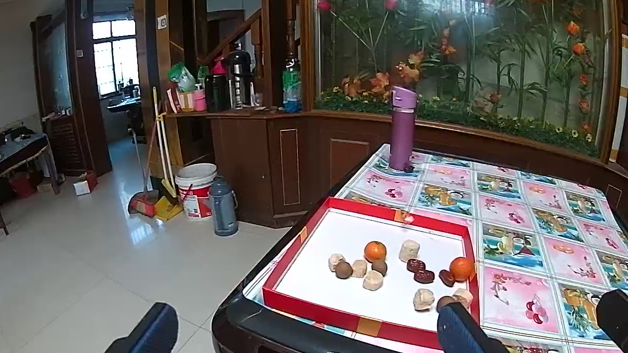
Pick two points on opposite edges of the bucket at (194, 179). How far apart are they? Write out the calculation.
Actual size ≈ 39.8 cm
Opposite edges: (196, 163), (196, 220)
Size in pixels = 220 - 163 = 57 px
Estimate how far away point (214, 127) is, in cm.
179.9
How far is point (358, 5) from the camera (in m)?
1.351
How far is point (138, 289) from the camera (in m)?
1.436
